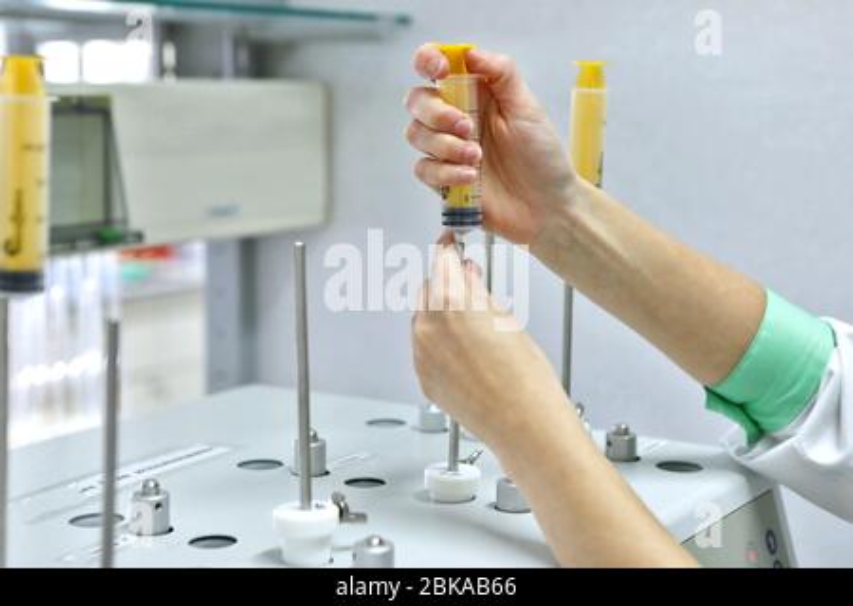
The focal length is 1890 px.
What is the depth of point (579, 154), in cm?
153.6
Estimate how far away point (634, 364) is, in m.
1.881
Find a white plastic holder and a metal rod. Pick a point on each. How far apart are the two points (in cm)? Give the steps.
White plastic holder: at (306, 533), depth: about 124.9 cm
Metal rod: at (302, 375), depth: about 128.1 cm
Offset in the image plane: about 10.3 cm
Depth offset = 128.1 - 124.9 = 3.2 cm
Distance = sqrt(offset in the image plane^2 + depth offset^2) = sqrt(10.3^2 + 3.2^2) = 10.8 cm
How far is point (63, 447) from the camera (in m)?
1.545
